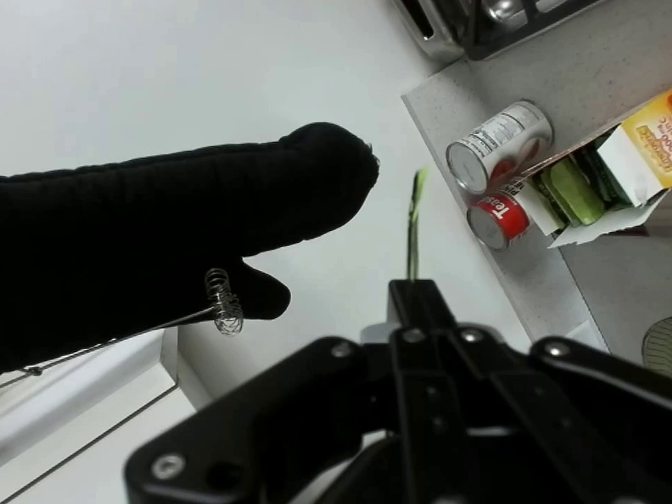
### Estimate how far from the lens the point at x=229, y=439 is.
9.0 cm.

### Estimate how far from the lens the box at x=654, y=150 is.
42.7 cm.

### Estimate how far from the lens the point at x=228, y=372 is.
67.9 cm.

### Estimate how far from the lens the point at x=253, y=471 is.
8.6 cm.

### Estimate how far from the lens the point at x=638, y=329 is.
71.9 cm.

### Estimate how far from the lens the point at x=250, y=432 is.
9.2 cm.

